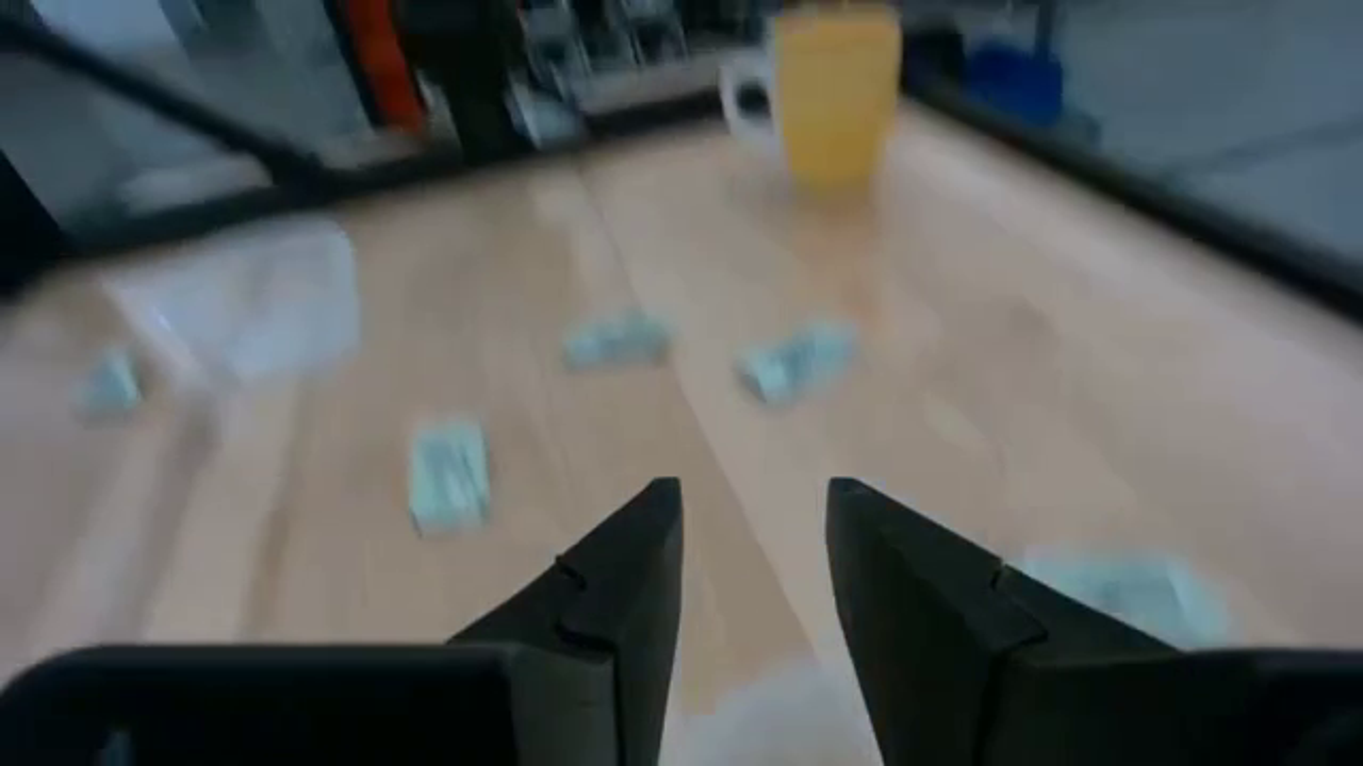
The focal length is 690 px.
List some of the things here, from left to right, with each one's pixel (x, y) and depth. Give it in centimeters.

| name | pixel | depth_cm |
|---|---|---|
| light green block | [111, 388] | 38.7 |
| white object | [256, 303] | 45.2 |
| light green block | [448, 462] | 30.7 |
| light green block | [633, 337] | 37.3 |
| white object | [754, 67] | 45.8 |
| white object | [799, 713] | 20.8 |
| light green block | [808, 360] | 33.7 |
| yellow mug | [829, 77] | 41.9 |
| blue object | [1025, 86] | 237.8 |

